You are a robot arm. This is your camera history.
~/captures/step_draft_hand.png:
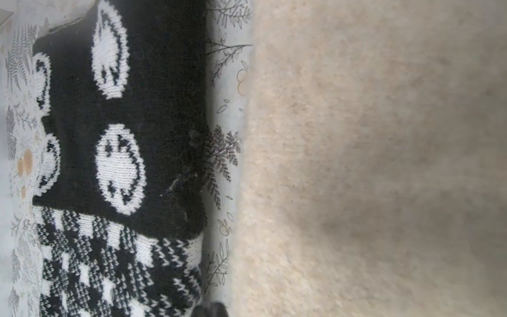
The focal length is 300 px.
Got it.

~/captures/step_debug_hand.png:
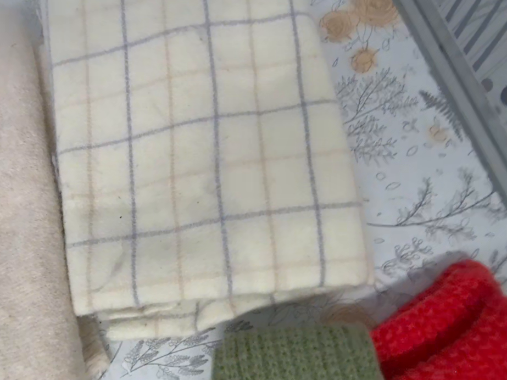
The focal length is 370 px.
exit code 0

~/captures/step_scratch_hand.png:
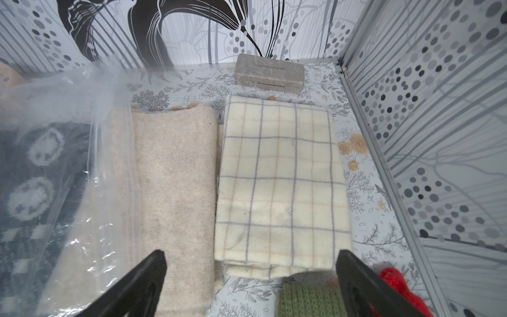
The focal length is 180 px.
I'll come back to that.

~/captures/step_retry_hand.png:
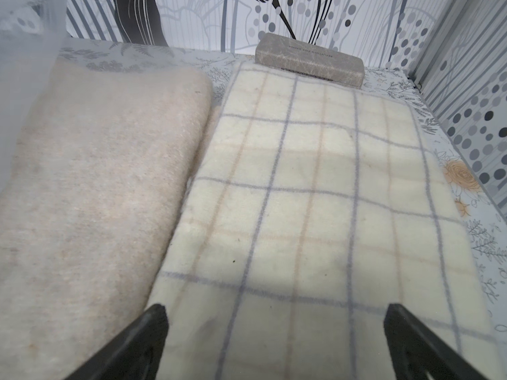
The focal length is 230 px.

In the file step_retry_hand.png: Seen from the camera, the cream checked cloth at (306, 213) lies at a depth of 156 mm.
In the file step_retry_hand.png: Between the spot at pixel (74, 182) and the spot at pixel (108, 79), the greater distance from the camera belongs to the spot at pixel (108, 79).
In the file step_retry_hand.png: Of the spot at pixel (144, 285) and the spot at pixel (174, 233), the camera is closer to the spot at pixel (144, 285).
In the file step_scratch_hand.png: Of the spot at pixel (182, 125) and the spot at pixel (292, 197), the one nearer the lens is the spot at pixel (292, 197).
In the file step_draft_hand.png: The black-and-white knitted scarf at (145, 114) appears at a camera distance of 177 mm.
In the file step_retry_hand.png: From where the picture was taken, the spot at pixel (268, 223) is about 155 mm away.
